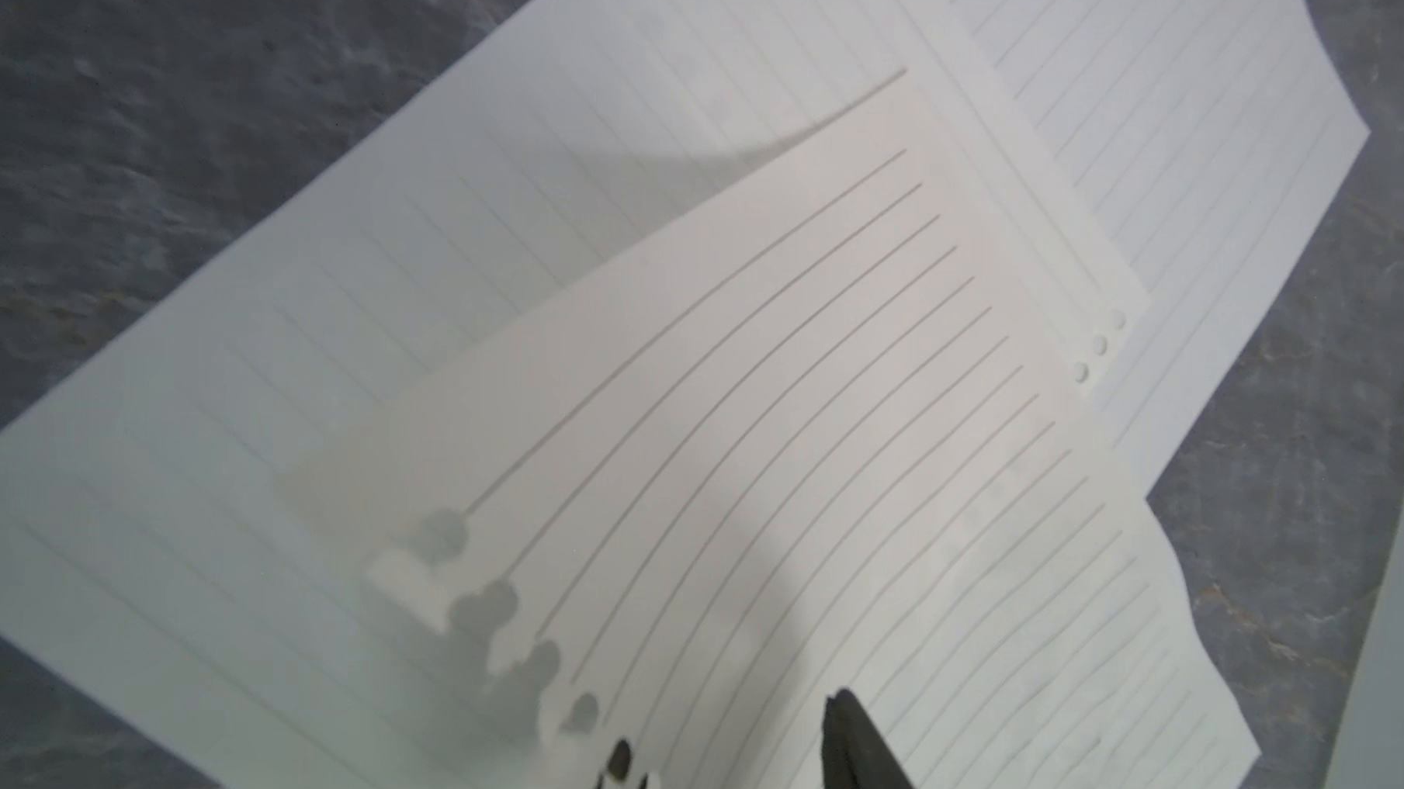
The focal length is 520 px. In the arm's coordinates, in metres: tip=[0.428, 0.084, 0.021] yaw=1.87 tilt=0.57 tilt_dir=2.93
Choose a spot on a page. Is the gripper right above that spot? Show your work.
Page: at (768, 478)
Where the gripper would land: (722, 674)
Gap right in the picture: about 0.010 m
Gap up in the picture: about 0.037 m
Picture right, in the arm's axes = (cos(yaw), sin(yaw)) = (cos(1.87), sin(1.87)) = (-0.295, 0.956)
Picture up, in the arm's axes = (-sin(yaw), cos(yaw)) = (-0.956, -0.295)
Move = gap right * picture right + gap up * picture up = 0.010 * (-0.295, 0.956) + 0.037 * (-0.956, -0.295) = (-0.038, -0.001) m
Goal = tip + move = (0.428, 0.084) + (-0.038, -0.001) = (0.390, 0.083) m
Distance to move = sqrt((-0.038)^2 + (-0.001)^2) = 0.038 m
Lined up (within 0.02 m)? 0.038 >= 0.02, so no
